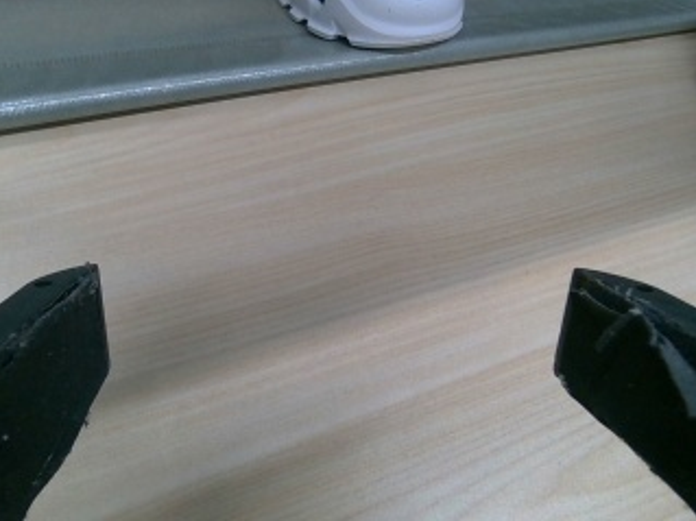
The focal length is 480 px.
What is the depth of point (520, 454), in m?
0.145
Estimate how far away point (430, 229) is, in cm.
18.0
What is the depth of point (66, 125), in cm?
17.3
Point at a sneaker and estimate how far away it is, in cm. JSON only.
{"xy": [378, 22], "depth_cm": 19.8}
